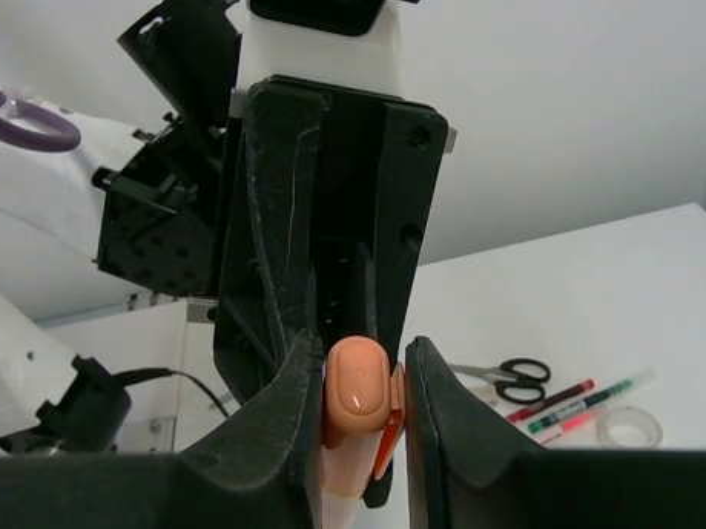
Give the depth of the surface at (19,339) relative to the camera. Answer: 424 millimetres or so.
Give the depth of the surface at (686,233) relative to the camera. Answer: 739 millimetres or so.
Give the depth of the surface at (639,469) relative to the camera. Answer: 33 millimetres or so.
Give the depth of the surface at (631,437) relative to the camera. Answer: 524 millimetres or so.
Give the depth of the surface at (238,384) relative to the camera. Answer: 195 millimetres or so.
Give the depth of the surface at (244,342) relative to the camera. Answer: 200 millimetres or so.
